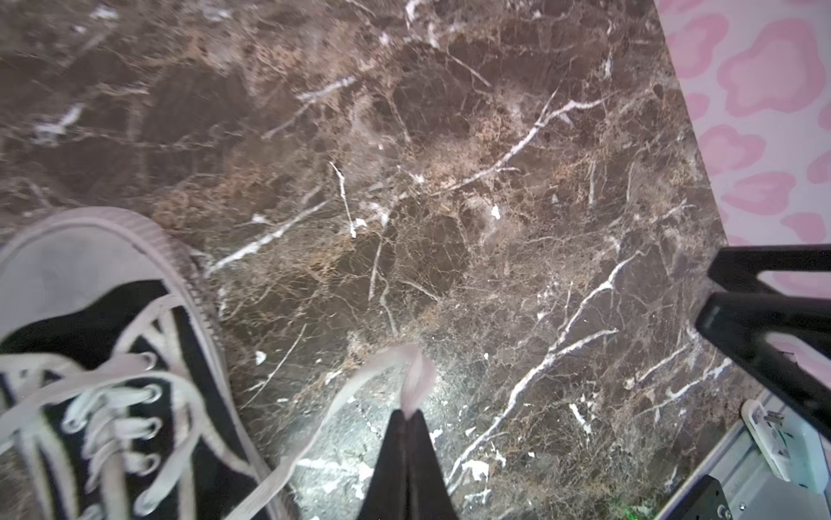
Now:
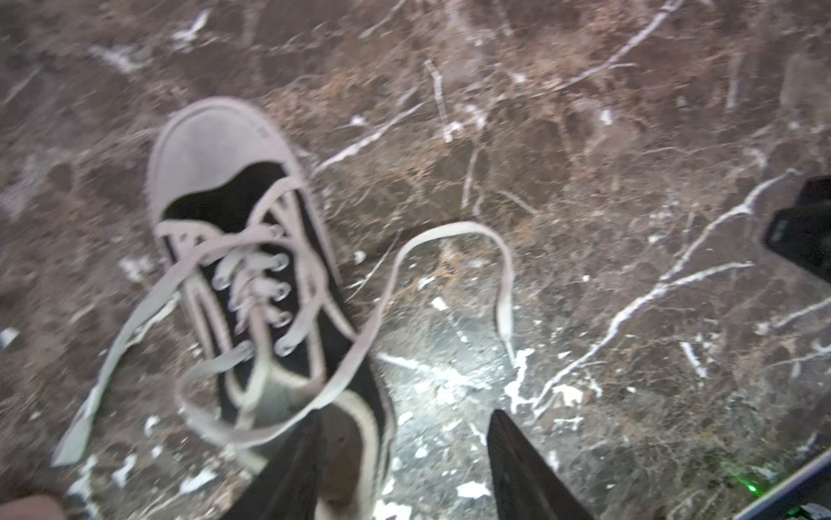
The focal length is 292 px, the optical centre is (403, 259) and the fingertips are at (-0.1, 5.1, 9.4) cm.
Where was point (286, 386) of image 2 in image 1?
out of view
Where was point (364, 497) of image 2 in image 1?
out of view
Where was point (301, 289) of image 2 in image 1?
[176, 421]
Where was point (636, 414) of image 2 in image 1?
[537, 477]
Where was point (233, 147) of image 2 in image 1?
[97, 267]
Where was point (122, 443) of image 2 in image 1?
out of view
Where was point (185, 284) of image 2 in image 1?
[23, 431]
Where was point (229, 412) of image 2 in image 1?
out of view
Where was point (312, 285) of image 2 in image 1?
[190, 415]
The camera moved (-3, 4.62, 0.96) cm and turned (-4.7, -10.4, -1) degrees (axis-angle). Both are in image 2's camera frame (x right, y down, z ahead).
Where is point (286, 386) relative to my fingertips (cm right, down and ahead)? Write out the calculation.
Same point in image 1: out of view, so can't triangulate
Estimated depth ≈ 14.2 cm
Right of the camera ≈ -5.7 cm
Down from the camera ≈ 5.8 cm
From the fingertips = (right, down, depth) - fingertips = (-5.7, 5.8, 14.2) - (-0.1, 5.1, 9.4) = (-5.6, 0.7, 4.8) cm
Is that point where the fingertips would close? no
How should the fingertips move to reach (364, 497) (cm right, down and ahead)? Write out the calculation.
Same point in image 1: out of view, so can't triangulate
Estimated depth ≈ 14.2 cm
Right of the camera ≈ -1.9 cm
Down from the camera ≈ 10.8 cm
From the fingertips = (right, down, depth) - fingertips = (-1.9, 10.8, 14.2) - (-0.1, 5.1, 9.4) = (-1.8, 5.7, 4.8) cm
Is that point where the fingertips would close? no
